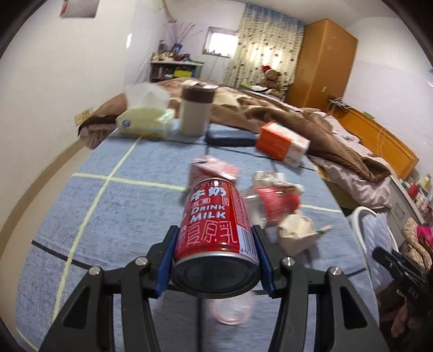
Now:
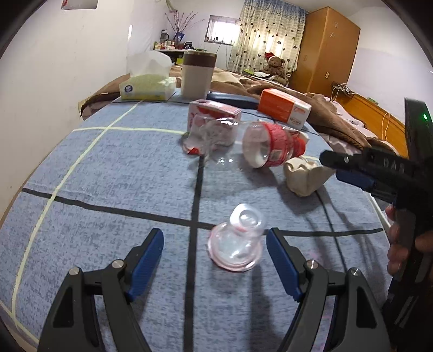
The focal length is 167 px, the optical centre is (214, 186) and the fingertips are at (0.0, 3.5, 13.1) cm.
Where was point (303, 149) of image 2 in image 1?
[297, 203]
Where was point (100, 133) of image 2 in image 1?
[102, 186]
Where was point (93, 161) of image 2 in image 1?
[101, 222]
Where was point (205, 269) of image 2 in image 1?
[209, 325]
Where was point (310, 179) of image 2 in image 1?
[299, 244]
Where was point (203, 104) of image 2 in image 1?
[203, 165]
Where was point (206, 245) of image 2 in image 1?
[210, 308]
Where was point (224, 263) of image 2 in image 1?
[223, 319]
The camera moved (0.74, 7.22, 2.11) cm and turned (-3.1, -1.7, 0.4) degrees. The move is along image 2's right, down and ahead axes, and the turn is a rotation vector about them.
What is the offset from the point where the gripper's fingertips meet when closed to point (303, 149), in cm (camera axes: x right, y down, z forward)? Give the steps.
In image 1: (297, 203)
Lens distortion: too large to triangulate
Estimated depth ~ 21.9 cm
Right of the camera ~ 13.2 cm
Down from the camera ~ -5.6 cm
Offset = (right, down, depth) - fingertips = (13.2, -5.6, 21.9) - (0.0, 3.5, 13.1) = (13.2, -9.1, 8.8) cm
Is that point where the fingertips would close? no
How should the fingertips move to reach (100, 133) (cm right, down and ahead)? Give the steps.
In image 1: (102, 186)
Lens distortion: too large to triangulate
Estimated depth ~ 21.4 cm
Right of the camera ~ -18.5 cm
Down from the camera ~ -8.6 cm
Offset = (right, down, depth) - fingertips = (-18.5, -8.6, 21.4) - (0.0, 3.5, 13.1) = (-18.5, -12.1, 8.3) cm
Is that point where the fingertips would close? no
